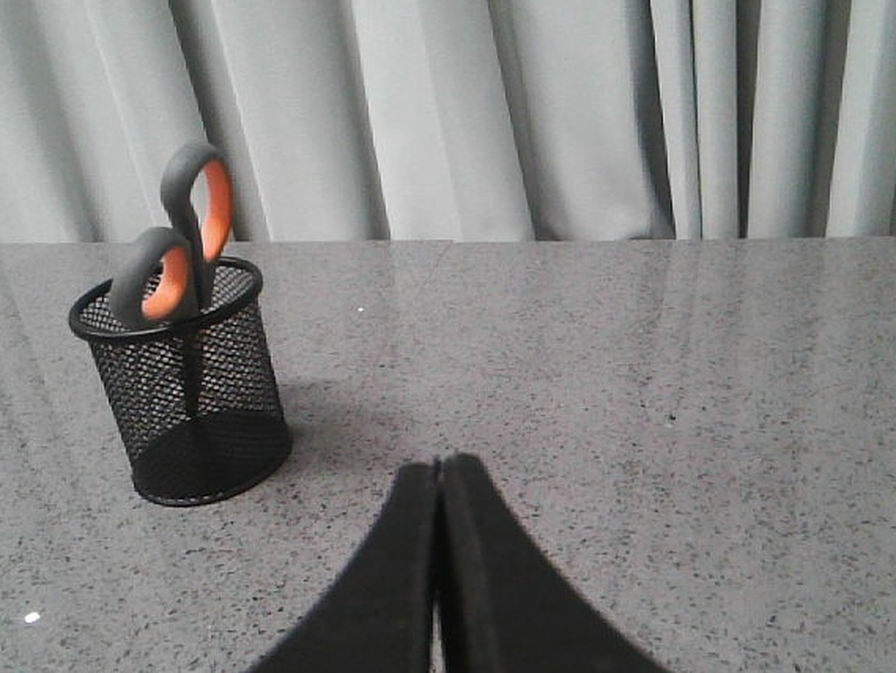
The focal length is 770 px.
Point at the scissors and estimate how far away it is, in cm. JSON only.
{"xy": [188, 248], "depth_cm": 30.1}
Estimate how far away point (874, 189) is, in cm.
57.8
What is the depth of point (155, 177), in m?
0.715
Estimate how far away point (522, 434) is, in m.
0.400
